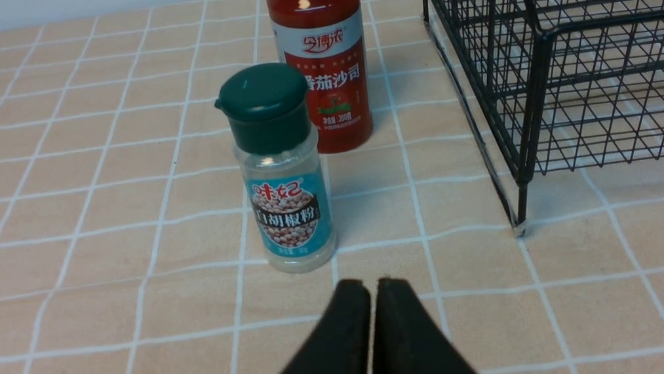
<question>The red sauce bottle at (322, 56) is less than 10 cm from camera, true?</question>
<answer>no</answer>
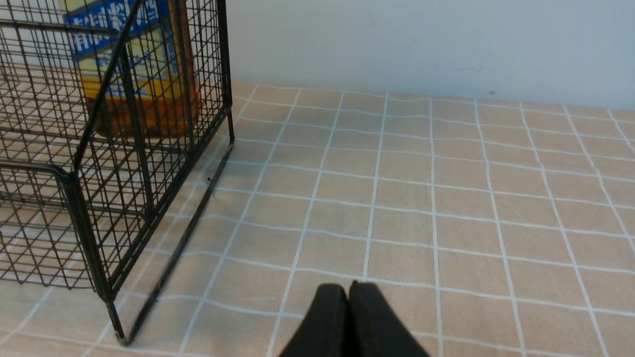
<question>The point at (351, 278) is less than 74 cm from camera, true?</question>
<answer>yes</answer>
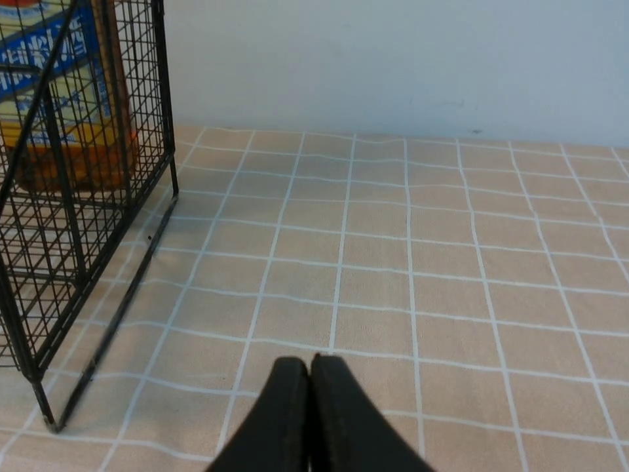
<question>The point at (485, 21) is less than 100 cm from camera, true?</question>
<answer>yes</answer>
